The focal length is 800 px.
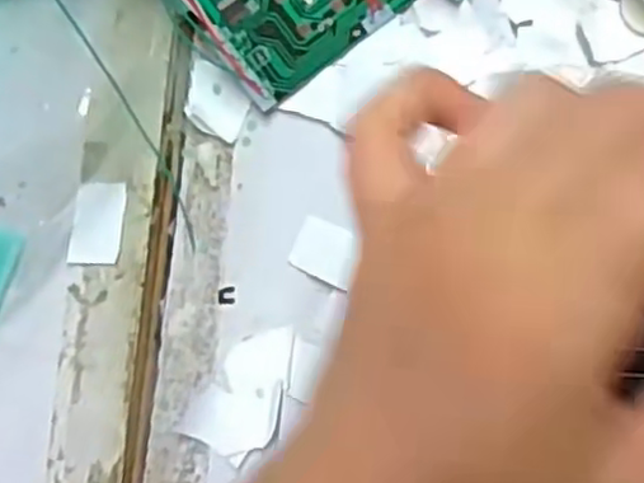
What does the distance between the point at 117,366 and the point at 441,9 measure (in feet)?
0.581

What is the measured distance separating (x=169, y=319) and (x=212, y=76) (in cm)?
9.5

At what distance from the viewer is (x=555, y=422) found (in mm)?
137

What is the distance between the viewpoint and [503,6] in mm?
289

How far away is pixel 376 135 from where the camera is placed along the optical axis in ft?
0.632

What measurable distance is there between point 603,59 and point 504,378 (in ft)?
0.579

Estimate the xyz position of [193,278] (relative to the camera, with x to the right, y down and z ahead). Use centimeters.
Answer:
(-4.7, 1.4, 31.7)

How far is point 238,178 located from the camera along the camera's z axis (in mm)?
316

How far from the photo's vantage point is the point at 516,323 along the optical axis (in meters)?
0.139

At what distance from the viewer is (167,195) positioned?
12.50 inches

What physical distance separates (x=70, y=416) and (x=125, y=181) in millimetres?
88

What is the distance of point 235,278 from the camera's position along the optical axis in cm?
31.1

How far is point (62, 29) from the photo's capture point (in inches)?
12.95

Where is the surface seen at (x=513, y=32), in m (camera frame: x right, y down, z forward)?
(0.072, -0.078, 0.289)

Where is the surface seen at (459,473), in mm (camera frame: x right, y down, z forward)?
(26, 43, 146)

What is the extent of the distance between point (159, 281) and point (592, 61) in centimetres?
17.9

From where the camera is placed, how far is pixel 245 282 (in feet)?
1.020
